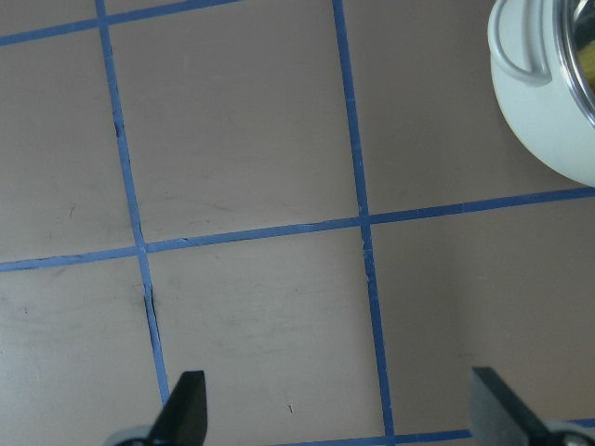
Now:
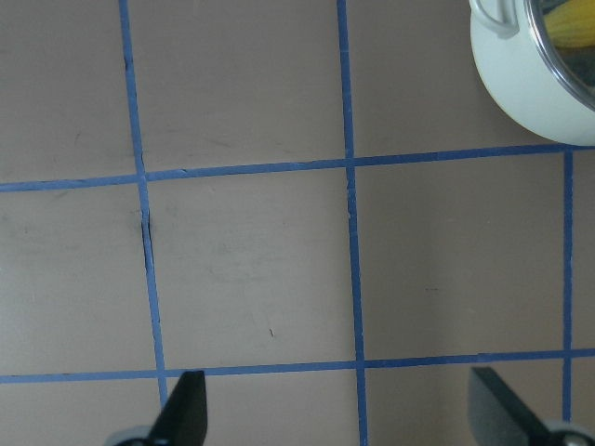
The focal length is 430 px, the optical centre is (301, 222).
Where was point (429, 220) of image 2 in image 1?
[457, 279]
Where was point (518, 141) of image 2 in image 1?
[555, 186]
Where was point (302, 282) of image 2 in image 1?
[320, 352]
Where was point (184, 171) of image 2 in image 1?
[185, 240]
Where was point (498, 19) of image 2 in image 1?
[526, 68]
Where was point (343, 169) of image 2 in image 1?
[357, 228]
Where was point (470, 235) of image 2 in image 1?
[506, 293]
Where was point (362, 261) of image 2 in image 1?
[385, 328]
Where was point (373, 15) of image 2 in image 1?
[380, 58]
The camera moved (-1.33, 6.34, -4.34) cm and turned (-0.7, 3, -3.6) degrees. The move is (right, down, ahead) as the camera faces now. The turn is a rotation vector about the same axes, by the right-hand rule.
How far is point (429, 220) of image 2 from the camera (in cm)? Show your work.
Match in image 1: (457, 279)
Lens distortion: small
With the camera's turn undone = (457, 279) rotated by (0.7, -3, 3.6) degrees = (428, 282)
Parallax in y = 282 − 220 = 62 px
Pixels from centre = 282 − 222 = 60 px
Depth = (focal length × move down − pixels from centre × move ahead) ÷ parallax = (430 × 6.34 − 60 × (-4.34)) ÷ 62 = (2726.2 − (-260.4)) ÷ 62 = 2986.6 ÷ 62 = 48.2 cm
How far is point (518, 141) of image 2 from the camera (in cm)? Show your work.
Match in image 1: (555, 186)
Lens distortion: small
With the camera's turn undone = (555, 186) rotated by (0.7, -3, 3.6) degrees = (528, 197)
Parallax in y = 197 − 141 = 56 px
Pixels from centre = 197 − 222 = -25 px
Depth = (focal length × move down − pixels from centre × move ahead) ÷ parallax = (430 × 6.34 − (-25) × (-4.34)) ÷ 56 = (2726.2 − 108.5) ÷ 56 = 2617.7 ÷ 56 = 46.7 cm
